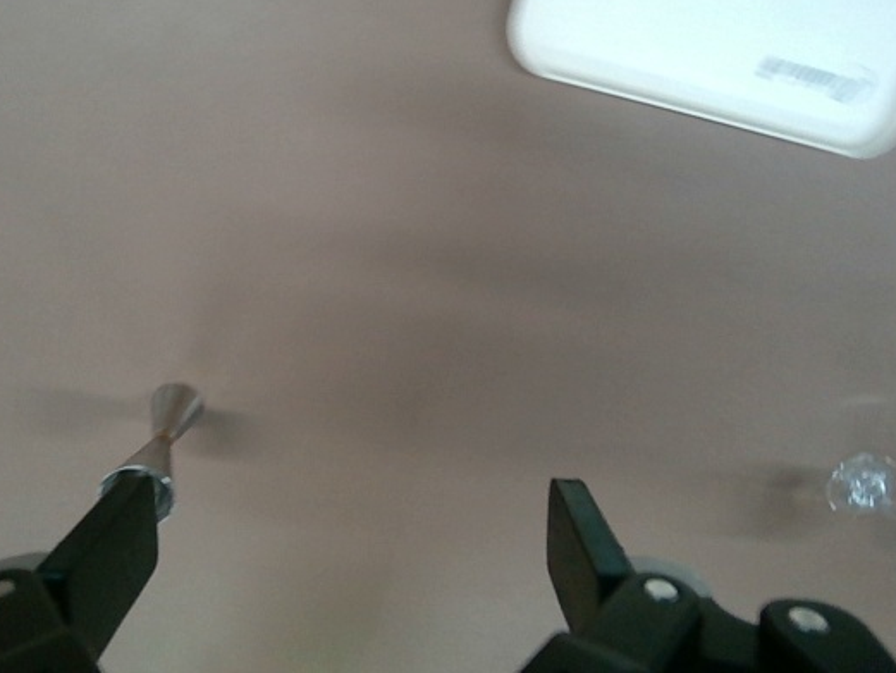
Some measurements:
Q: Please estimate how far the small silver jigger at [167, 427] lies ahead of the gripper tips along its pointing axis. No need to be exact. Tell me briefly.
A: 345 millimetres from the fingertips.
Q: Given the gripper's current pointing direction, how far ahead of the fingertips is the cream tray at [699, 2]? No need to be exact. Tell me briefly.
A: The cream tray at [699, 2]: 312 millimetres.
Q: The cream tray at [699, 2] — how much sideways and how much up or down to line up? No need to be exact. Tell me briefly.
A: 220 millimetres right and 218 millimetres up, then it's aligned.
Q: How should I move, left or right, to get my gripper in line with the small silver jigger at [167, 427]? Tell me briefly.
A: The answer is left.
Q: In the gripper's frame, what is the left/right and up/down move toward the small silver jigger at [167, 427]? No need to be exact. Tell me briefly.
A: Go 166 millimetres left and 93 millimetres down.
